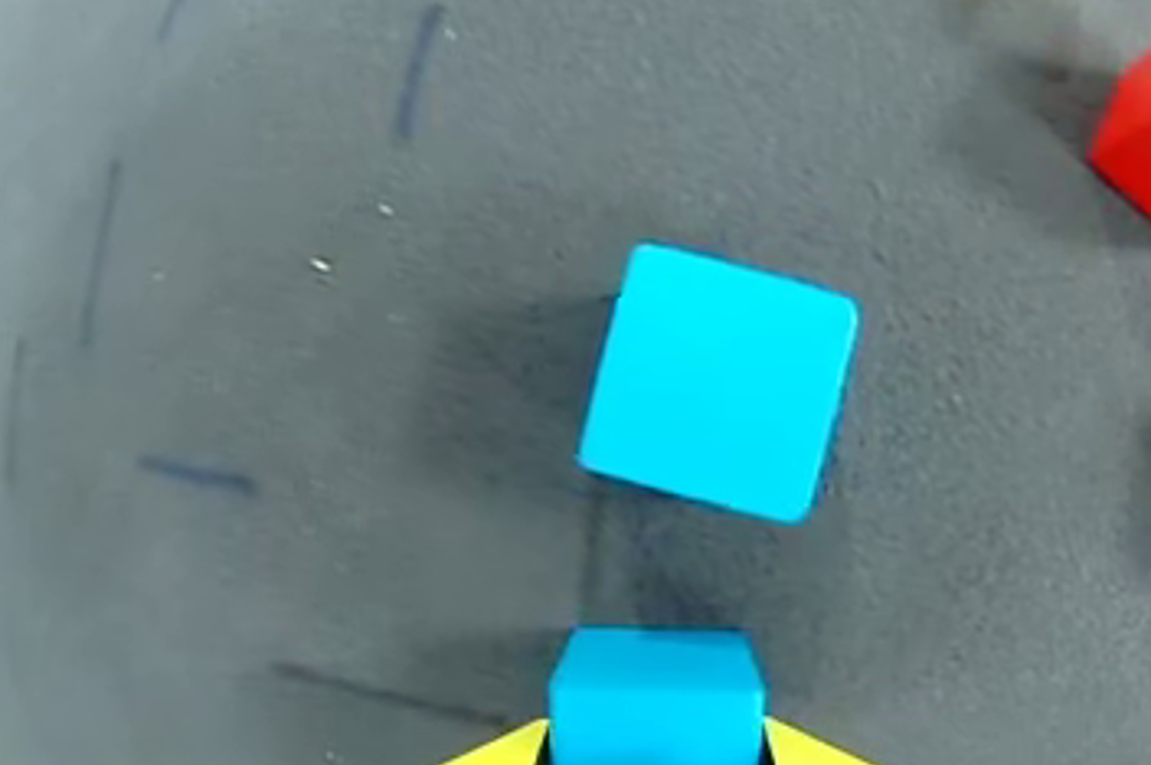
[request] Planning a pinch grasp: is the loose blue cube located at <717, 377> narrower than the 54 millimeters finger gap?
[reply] yep
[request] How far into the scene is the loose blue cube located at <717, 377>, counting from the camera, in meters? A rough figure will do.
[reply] The loose blue cube located at <717, 377> has a depth from the camera of 0.08 meters.
